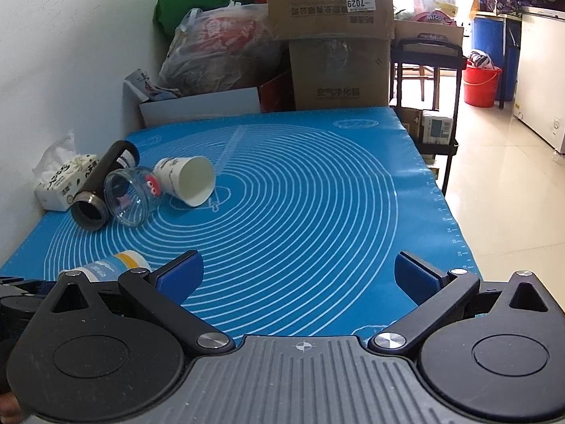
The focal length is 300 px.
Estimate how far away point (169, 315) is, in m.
0.07
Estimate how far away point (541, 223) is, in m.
0.91
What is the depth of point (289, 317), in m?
0.25
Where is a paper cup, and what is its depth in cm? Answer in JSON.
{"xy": [185, 178], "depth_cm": 38.0}
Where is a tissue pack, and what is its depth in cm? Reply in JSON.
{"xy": [56, 194], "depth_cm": 39.7}
